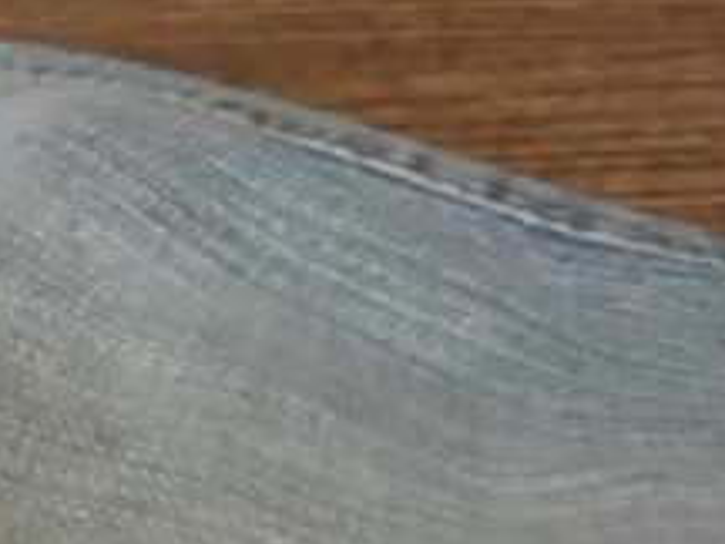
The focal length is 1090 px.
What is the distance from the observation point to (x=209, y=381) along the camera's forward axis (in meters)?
0.123

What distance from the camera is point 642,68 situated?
14.9cm

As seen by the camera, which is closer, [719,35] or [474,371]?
[474,371]

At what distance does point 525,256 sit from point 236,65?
0.048 metres

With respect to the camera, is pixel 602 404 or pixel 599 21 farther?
pixel 599 21

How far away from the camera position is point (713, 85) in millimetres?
148

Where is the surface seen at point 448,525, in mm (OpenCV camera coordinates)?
(8, 26, 120)

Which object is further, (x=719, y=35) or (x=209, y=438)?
(x=719, y=35)

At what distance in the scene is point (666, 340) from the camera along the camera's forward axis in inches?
4.98

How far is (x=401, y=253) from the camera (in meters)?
0.128

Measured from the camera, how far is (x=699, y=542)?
12.0 centimetres

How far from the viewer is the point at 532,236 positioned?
0.129m

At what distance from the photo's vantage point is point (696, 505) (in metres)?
0.121

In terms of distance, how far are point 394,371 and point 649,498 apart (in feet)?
0.091

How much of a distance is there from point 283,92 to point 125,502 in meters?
0.058

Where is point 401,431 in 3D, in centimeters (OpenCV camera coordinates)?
(0.3, 1.7, 12.3)

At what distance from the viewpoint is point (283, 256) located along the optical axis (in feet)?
0.417

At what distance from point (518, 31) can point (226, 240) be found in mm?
52

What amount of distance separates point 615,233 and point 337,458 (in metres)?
0.041

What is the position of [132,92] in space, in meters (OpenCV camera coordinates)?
(-0.031, -0.024, 0.145)
